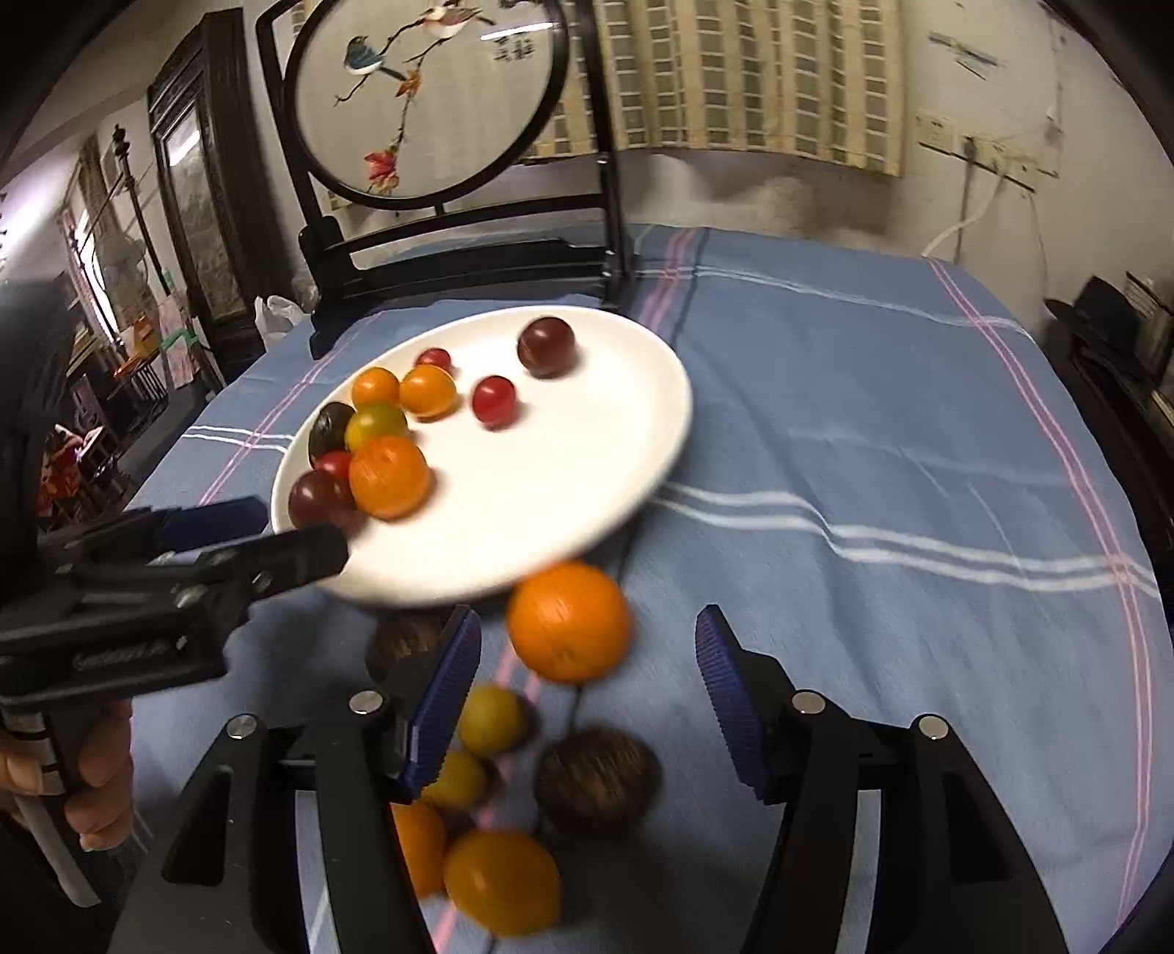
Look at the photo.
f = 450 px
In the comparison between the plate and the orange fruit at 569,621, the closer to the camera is the orange fruit.
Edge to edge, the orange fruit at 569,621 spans 4.3 cm.
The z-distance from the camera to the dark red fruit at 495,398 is 26.4 cm.
